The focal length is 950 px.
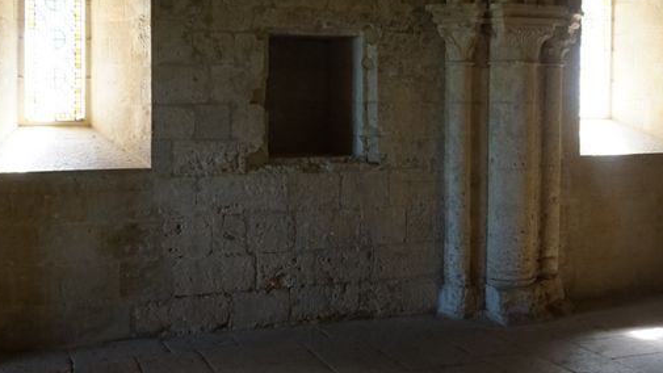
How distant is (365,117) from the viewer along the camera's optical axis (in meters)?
6.89

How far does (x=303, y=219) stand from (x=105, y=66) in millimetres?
1767

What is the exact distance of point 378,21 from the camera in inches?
266

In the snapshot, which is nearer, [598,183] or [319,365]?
[319,365]

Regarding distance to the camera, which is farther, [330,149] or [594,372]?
[330,149]

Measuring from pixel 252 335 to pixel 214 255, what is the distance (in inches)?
23.4

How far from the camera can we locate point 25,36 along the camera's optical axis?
21.8 ft

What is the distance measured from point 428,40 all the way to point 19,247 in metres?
3.16

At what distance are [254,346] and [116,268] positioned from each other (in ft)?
3.39

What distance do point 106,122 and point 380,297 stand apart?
232 centimetres

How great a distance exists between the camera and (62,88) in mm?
6834

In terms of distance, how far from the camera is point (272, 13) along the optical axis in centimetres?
646

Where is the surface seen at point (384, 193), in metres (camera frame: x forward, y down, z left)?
(6.90, 0.05, -0.39)

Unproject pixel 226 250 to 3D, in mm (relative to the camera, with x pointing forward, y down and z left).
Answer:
(6520, 429, 710)

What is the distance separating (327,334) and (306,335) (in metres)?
0.15

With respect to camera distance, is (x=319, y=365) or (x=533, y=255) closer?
(x=319, y=365)

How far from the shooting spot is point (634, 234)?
7.74 metres

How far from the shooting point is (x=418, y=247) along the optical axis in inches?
278

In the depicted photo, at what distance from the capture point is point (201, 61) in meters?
6.31

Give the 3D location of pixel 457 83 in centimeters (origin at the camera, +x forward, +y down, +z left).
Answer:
(684, -75, -92)

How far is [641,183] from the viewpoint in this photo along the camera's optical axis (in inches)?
304
